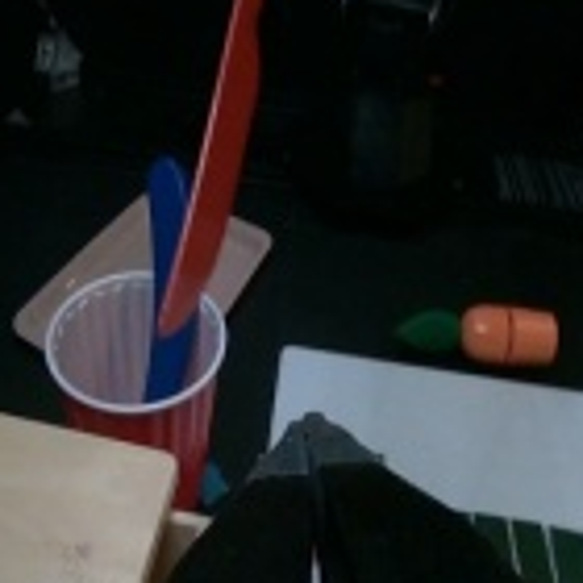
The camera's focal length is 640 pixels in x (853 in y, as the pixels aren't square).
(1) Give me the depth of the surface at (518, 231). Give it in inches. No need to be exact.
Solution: 30 in.
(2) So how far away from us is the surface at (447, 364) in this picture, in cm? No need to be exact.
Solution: 56 cm.
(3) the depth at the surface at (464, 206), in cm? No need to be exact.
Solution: 75 cm.
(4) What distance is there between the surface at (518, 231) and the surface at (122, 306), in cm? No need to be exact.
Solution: 51 cm.
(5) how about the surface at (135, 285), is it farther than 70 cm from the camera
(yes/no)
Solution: No.
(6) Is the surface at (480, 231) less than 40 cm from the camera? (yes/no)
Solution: No.
